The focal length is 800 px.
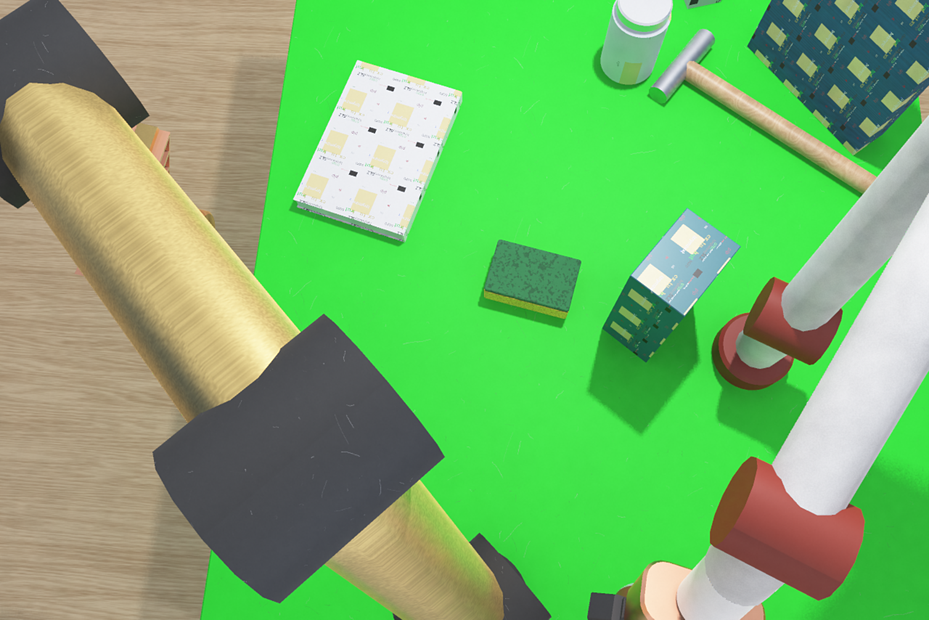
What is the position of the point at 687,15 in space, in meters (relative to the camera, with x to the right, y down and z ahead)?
(0.297, -0.391, 1.061)

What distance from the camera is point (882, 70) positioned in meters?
0.878

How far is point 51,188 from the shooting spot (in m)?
0.418

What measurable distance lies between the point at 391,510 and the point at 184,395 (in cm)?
11.3

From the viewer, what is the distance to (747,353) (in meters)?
0.858

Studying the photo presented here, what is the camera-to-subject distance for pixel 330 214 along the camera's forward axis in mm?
970

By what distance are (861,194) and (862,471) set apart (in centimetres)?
60.5

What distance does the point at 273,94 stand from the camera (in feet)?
6.114

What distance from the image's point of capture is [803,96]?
1007mm

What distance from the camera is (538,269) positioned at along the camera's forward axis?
3.013 feet

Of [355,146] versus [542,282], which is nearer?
[542,282]

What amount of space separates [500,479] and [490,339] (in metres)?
0.160

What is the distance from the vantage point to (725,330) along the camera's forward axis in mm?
891

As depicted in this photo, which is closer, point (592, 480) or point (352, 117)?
point (592, 480)

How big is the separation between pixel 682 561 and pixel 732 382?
0.671 ft

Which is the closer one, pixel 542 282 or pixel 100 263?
pixel 100 263

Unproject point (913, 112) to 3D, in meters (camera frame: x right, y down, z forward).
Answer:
(0.569, -0.250, 1.012)
